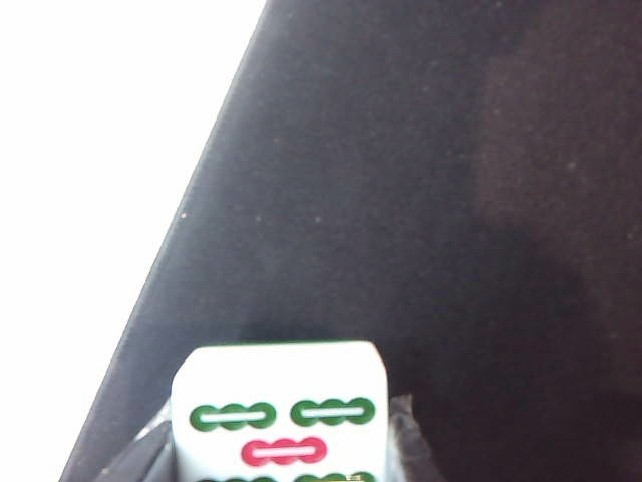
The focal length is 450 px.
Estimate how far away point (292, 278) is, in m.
0.11
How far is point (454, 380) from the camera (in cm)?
10.7
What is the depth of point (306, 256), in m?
0.11
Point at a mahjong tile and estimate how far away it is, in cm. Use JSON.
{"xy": [279, 418], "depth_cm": 9.0}
